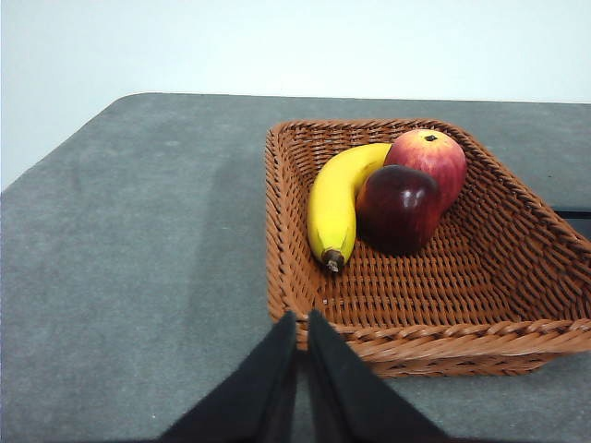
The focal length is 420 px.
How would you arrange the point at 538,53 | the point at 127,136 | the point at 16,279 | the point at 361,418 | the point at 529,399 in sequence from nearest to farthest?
the point at 361,418 < the point at 529,399 < the point at 16,279 < the point at 127,136 < the point at 538,53

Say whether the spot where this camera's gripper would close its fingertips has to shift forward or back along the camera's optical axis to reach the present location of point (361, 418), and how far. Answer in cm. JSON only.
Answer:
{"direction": "back", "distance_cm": 5.2}

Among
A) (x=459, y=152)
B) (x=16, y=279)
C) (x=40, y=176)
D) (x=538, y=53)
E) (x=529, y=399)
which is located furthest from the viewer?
(x=538, y=53)

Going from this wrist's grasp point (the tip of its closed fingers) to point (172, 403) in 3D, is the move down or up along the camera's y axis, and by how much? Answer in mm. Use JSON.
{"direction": "down", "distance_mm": 68}

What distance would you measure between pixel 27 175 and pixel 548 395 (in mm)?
496

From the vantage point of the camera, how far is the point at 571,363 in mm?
257

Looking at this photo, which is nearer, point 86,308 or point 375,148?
point 86,308

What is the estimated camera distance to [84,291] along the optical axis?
298mm

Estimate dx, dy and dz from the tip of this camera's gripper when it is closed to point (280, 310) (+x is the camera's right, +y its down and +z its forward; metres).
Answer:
(-0.012, 0.014, 0.081)

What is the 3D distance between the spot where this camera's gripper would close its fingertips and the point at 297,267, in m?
0.13

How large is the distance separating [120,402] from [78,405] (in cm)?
2.2

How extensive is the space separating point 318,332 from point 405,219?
20.8 cm

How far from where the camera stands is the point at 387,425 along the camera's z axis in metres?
0.07

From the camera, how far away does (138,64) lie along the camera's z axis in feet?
2.21

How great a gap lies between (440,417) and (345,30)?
58.6 centimetres

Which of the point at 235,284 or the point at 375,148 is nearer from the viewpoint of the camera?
the point at 235,284

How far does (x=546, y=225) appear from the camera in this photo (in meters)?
0.28

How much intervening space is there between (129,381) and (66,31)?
0.61 meters

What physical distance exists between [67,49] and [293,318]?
2.352ft

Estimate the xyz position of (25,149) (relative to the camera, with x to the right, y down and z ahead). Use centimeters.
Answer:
(-49.3, -13.0, 74.9)

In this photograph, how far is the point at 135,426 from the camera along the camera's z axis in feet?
0.71

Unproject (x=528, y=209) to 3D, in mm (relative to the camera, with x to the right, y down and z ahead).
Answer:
(159, -9, 296)

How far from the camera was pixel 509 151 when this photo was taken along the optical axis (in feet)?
1.75

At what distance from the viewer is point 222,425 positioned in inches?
2.76

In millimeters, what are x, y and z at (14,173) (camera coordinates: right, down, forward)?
(-530, -90, 774)

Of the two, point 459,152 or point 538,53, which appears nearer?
point 459,152

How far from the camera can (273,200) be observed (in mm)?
292
